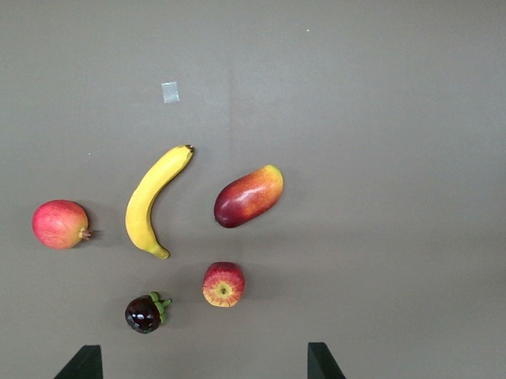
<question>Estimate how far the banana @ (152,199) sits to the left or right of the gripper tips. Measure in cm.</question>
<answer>Left by 11.0 centimeters.</answer>
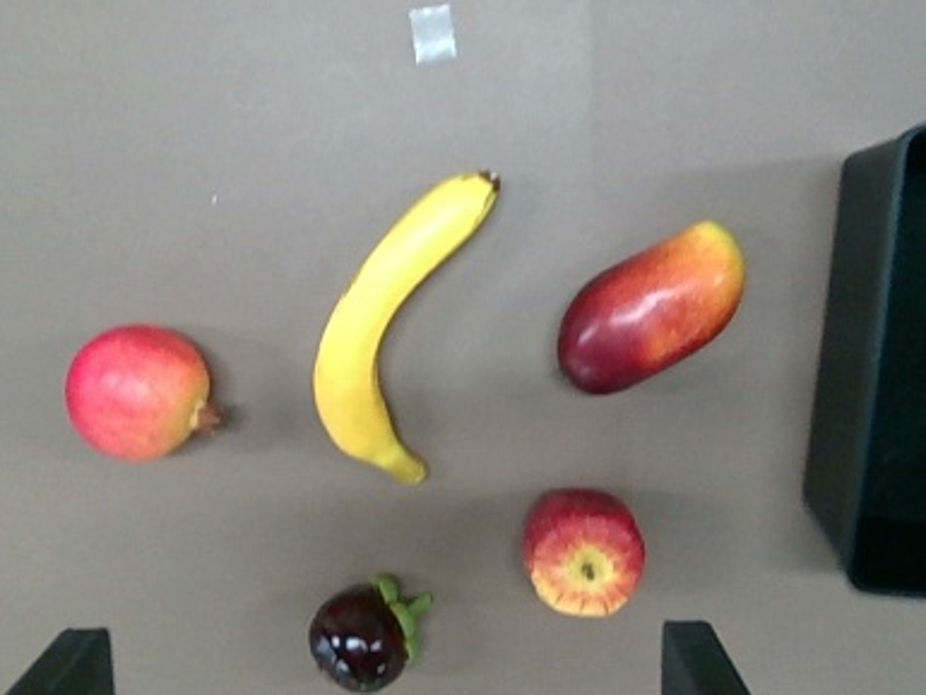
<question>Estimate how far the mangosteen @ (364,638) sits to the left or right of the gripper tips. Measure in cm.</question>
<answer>Left by 4.1 centimeters.</answer>
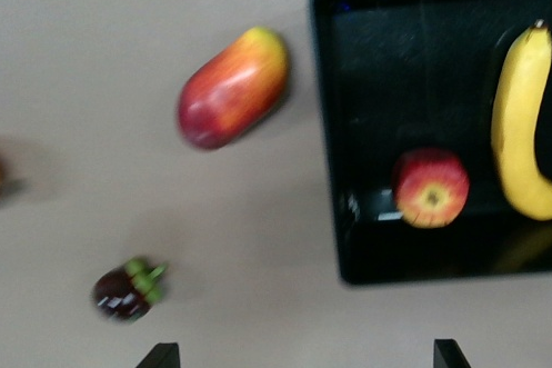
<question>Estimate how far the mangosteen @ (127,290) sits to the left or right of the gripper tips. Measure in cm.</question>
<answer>Left by 20.9 centimeters.</answer>
